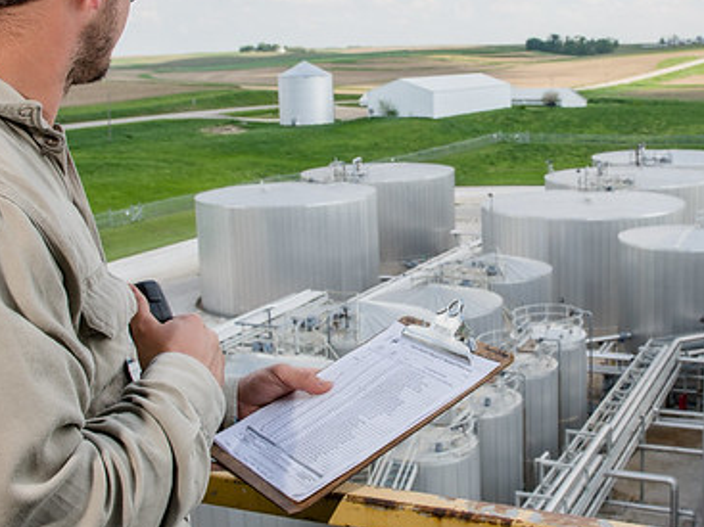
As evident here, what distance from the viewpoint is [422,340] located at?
389cm

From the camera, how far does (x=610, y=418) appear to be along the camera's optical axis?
20023 mm

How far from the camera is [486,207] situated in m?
32.7

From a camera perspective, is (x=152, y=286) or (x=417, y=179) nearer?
(x=152, y=286)

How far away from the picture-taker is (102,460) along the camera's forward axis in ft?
7.09

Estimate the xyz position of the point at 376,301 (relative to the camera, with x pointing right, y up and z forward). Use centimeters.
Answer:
(58, -85, 2283)

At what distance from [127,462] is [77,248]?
1.65ft

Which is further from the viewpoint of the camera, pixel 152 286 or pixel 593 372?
pixel 593 372

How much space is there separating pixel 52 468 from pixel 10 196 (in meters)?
0.56

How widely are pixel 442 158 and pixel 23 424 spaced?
245 ft

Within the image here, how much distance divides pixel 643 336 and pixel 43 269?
88.8 feet

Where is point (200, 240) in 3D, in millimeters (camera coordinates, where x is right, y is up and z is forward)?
(-5126, 798, 35881)

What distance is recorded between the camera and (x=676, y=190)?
119 feet

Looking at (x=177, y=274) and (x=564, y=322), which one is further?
(x=177, y=274)

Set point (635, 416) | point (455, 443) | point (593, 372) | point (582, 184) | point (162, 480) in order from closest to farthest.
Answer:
point (162, 480)
point (455, 443)
point (635, 416)
point (593, 372)
point (582, 184)

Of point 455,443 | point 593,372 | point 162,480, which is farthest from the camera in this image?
point 593,372

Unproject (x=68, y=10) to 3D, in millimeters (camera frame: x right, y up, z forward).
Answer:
(-701, 631, 2622)

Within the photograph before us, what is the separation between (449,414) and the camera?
17290 millimetres

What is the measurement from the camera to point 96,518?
2107 millimetres

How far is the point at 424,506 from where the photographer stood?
3.43 m

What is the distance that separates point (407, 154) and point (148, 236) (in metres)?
32.1

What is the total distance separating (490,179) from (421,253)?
2942cm

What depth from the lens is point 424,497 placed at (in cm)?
360
